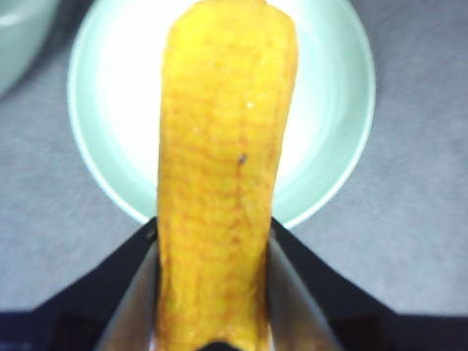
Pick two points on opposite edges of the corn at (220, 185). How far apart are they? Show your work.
True size ≈ 2.8 cm
Opposite edges: (159, 183), (273, 187)
Size in pixels = √((273 - 159)² + (187 - 183)²) = 114 px
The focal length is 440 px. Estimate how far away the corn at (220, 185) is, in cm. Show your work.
Depth = focal length · true size / size in pixels = 440 · 2.8 / 114 = 10.8 cm
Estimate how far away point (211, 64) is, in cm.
9.9
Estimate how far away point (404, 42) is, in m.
0.314
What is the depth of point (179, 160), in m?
0.103
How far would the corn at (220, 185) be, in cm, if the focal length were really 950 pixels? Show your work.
Depth = focal length · true size / size in pixels = 950 · 2.8 / 114 = 23.3 cm
